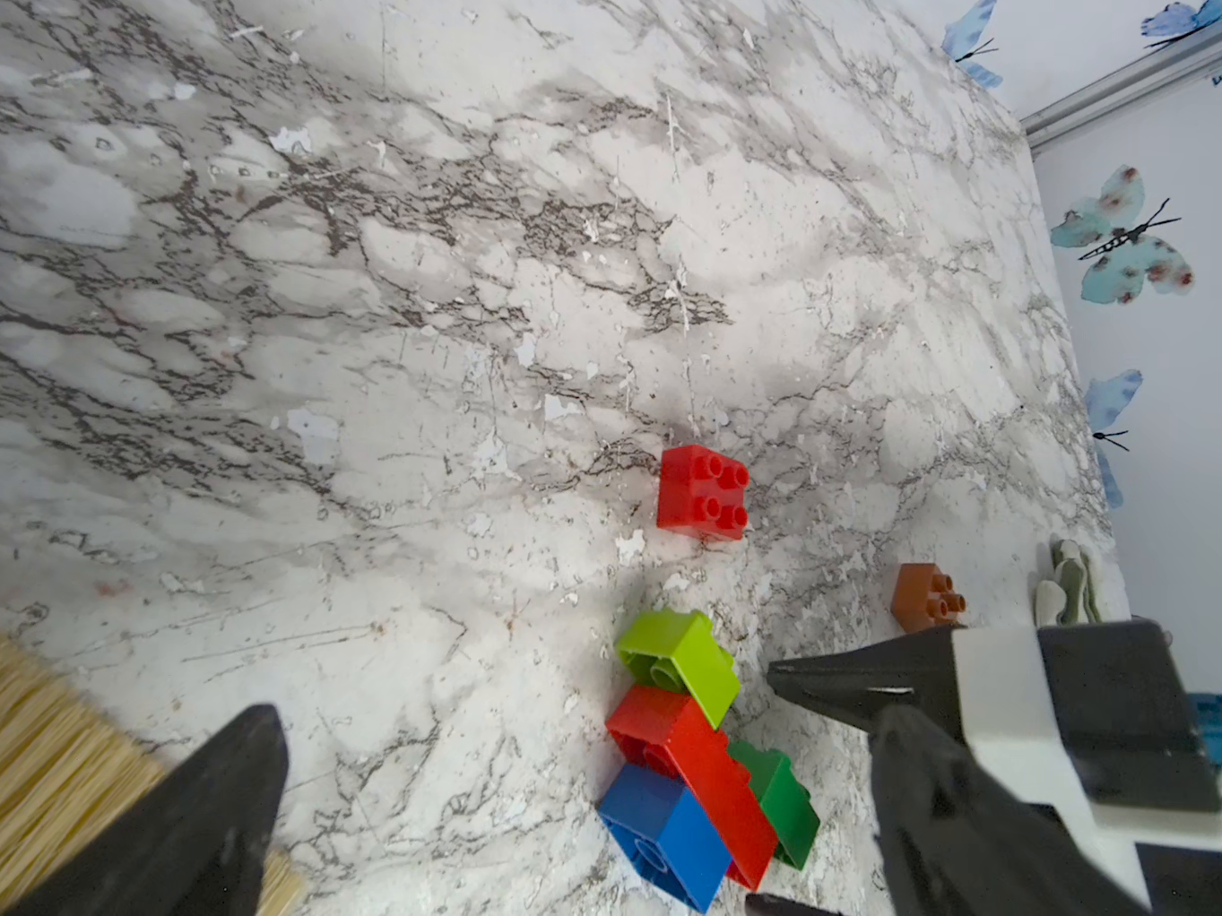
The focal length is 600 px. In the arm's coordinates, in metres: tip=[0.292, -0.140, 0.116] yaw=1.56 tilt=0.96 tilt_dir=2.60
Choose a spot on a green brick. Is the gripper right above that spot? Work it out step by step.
Green brick: at (671, 652)
Where the gripper would land: (363, 670)
Gap right in the image ≈ 0.091 m
Gap up in the image ≈ 0.003 m
Image right, in the arm's axes = (cos(yaw), sin(yaw)) = (cos(1.56), sin(1.56)) = (0.011, 1.000)
Image up, in the arm's axes = (-sin(yaw), cos(yaw)) = (-1.000, 0.011)
Move = gap right × image right + gap up × image up = 0.091 × (0.011, 1.000) + 0.003 × (-1.000, 0.011) = (-0.002, 0.091) m
Goal = tip + move = (0.292, -0.140) + (-0.002, 0.091) = (0.290, -0.049) m
Length of the move = √((-0.002)² + 0.091²) = 0.091 m
Lined up (within 0.02 m)? 0.091 ≥ 0.02, so no
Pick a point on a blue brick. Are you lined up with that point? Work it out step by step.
Blue brick: at (653, 816)
Where the gripper would land: (363, 670)
Gap right in the image ≈ 0.088 m
Gap up in the image ≈ -0.044 m
Image right, in the arm's axes = (cos(yaw), sin(yaw)) = (cos(1.56), sin(1.56)) = (0.011, 1.000)
Image up, in the arm's axes = (-sin(yaw), cos(yaw)) = (-1.000, 0.011)
Move = gap right × image right + gap up × image up = 0.088 × (0.011, 1.000) + (-0.044) × (-1.000, 0.011) = (0.045, 0.088) m
Goal = tip + move = (0.292, -0.140) + (0.045, 0.088) = (0.337, -0.052) m
Length of the move = √(0.045² + 0.088²) = 0.099 m
Lined up (within 0.02 m)? 0.099 ≥ 0.02, so no
